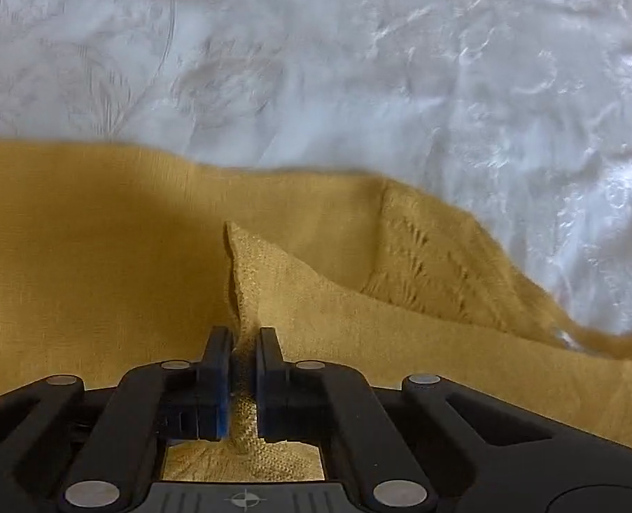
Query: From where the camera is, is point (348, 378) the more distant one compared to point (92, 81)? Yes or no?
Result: No.
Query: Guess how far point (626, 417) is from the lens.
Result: Point (626, 417) sits 236mm from the camera.
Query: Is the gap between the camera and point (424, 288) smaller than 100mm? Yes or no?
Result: No.
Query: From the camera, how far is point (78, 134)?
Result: From where the picture was taken, point (78, 134) is about 204mm away.
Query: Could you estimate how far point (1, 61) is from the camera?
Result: From the viewpoint of this photo, point (1, 61) is 204mm away.
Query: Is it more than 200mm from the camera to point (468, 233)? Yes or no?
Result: Yes.
